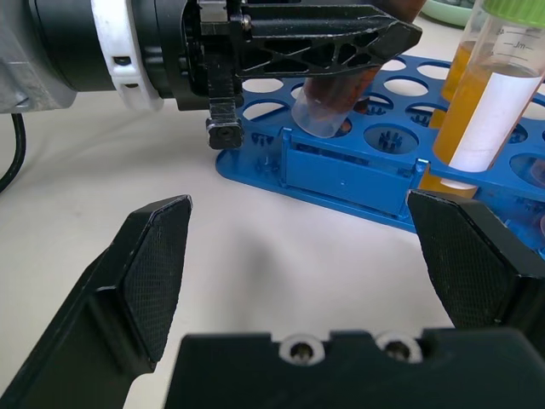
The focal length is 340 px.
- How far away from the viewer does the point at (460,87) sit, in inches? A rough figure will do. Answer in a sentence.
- Along the camera's viewing axis, the point at (460,87) is 6 in out.
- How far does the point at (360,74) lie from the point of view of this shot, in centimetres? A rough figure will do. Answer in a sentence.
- From the lens, the point at (360,74) is about 14 cm away.
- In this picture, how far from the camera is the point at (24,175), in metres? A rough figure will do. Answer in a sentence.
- Along the camera's viewing axis, the point at (24,175) is 0.22 m out.
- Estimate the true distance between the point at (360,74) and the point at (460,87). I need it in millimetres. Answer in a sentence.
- The direct distance between the point at (360,74) and the point at (460,87) works out to 42 mm.
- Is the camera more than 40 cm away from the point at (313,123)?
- No
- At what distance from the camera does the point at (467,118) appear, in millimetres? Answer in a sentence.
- From where the picture was taken, the point at (467,118) is about 139 mm away.
